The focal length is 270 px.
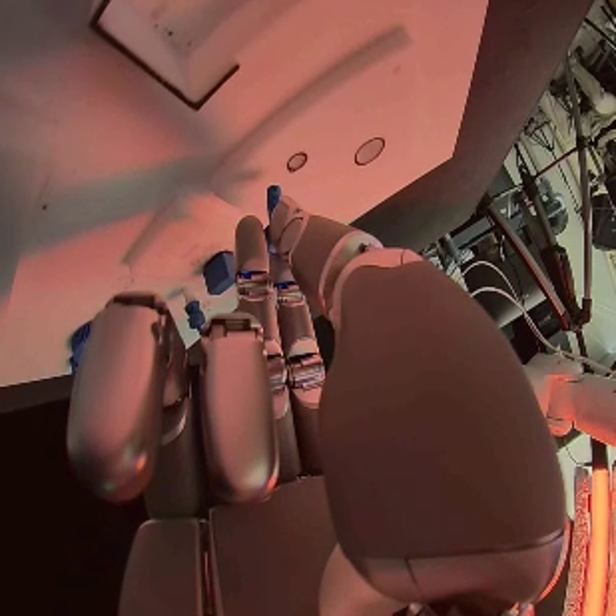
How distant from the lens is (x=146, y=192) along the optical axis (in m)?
0.113

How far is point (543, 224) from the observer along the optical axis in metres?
0.494

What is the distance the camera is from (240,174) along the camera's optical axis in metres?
0.133

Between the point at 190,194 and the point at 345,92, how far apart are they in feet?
0.289

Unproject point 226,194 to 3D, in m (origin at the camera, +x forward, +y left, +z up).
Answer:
(0.142, 0.046, 0.050)

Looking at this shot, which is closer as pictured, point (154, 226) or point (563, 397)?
point (154, 226)

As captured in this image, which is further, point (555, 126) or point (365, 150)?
point (555, 126)

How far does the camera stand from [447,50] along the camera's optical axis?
4.36 inches

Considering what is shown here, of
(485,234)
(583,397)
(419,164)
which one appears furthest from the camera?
(485,234)

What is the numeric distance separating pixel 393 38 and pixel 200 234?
0.138 m

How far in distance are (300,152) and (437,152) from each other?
15.3cm

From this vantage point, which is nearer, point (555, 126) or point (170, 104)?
point (170, 104)

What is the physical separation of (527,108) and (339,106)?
0.809ft

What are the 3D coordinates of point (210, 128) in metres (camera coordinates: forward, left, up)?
(0.104, 0.044, 0.062)

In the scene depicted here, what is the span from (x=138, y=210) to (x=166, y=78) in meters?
0.076

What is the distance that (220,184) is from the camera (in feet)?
0.440

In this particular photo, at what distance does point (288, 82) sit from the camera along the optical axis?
0.100 m

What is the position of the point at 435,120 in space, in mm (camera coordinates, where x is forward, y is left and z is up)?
(168, -93, 115)

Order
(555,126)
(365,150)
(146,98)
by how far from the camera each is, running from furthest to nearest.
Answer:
(555,126), (365,150), (146,98)

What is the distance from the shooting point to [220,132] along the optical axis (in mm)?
108

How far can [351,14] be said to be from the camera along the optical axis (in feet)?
0.265

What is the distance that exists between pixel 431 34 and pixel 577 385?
51.2 cm

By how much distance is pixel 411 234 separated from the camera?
1.415ft
